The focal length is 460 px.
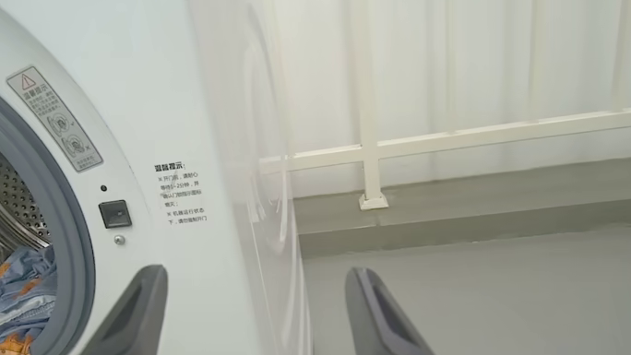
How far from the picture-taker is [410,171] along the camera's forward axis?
1379mm

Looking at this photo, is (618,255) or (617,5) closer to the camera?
(618,255)

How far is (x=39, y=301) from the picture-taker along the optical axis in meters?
0.433

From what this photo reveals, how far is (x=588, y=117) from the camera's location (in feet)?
4.152

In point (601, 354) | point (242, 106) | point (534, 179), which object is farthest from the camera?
point (534, 179)

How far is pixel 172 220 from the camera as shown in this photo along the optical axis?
32.1 cm

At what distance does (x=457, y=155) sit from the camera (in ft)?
4.480

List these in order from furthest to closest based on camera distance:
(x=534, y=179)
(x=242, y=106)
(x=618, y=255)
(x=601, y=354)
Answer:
(x=534, y=179), (x=618, y=255), (x=601, y=354), (x=242, y=106)

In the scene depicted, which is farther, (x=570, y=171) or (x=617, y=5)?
(x=570, y=171)

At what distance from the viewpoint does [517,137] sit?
1.276 meters

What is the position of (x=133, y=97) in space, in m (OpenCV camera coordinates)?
(-0.119, -0.054, 0.294)

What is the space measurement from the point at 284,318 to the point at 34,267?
1.032 feet

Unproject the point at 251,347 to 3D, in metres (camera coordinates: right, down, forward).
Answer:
(-0.051, 0.138, 0.355)

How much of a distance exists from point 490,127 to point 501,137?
3.8 centimetres

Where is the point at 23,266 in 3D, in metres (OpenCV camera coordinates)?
(-0.355, 0.106, 0.500)

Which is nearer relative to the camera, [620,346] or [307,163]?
[620,346]

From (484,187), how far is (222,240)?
112.8 cm

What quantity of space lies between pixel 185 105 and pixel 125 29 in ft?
0.191

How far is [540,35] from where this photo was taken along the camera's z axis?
1216 mm

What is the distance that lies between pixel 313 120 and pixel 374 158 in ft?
0.638

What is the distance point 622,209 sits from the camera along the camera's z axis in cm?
116.0

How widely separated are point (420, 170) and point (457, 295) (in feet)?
1.580

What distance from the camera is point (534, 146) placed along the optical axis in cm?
135.9
